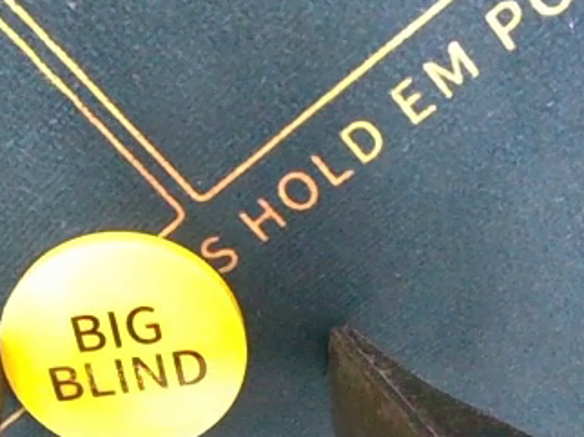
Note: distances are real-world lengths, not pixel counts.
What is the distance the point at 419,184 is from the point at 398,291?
0.89 inches

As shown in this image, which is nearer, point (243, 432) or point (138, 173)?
point (138, 173)

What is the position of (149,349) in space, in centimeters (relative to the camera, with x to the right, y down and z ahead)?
(-2.8, 2.6, 13.7)

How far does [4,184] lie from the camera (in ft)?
0.43

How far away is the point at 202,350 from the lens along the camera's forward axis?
138 millimetres

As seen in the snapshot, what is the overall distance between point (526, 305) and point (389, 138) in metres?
0.05

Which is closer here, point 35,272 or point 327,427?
point 35,272

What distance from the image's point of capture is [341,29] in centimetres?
12.7

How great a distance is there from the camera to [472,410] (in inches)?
3.93

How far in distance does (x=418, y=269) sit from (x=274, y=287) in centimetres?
2.9

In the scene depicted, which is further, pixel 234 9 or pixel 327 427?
pixel 327 427

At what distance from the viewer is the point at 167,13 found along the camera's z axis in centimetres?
12.2

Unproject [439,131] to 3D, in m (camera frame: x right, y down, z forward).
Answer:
(0.026, -0.016, 0.135)

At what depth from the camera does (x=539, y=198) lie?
0.14 m

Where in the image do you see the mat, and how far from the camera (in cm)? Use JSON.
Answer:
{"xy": [64, 31], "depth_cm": 12.1}

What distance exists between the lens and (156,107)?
128 mm

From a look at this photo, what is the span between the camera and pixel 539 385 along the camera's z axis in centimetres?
15.8
